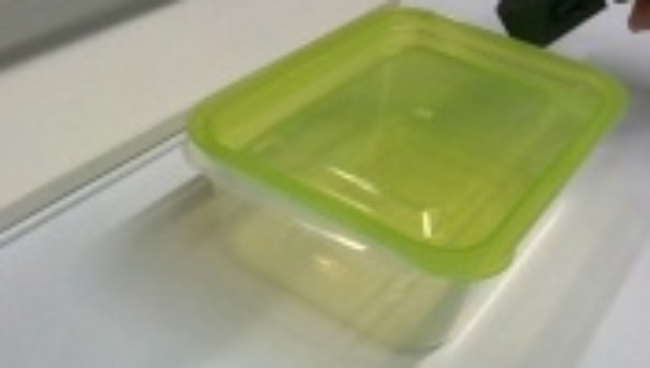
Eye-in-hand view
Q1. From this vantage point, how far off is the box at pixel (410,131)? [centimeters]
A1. 28.7 centimeters

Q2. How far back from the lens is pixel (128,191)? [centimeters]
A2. 30.4 centimeters

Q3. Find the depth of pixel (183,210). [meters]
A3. 0.300 meters

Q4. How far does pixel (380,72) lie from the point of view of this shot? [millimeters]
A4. 321 millimeters

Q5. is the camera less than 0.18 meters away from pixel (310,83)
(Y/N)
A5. N

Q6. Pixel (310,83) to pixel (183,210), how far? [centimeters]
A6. 6.6 centimeters

